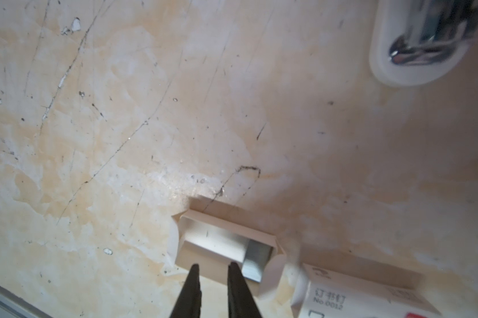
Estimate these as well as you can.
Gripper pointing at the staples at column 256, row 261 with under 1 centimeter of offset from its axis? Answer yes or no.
no
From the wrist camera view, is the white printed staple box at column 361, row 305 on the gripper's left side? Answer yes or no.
no
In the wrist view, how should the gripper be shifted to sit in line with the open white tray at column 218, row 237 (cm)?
0.5 centimeters right, then 0.4 centimeters up
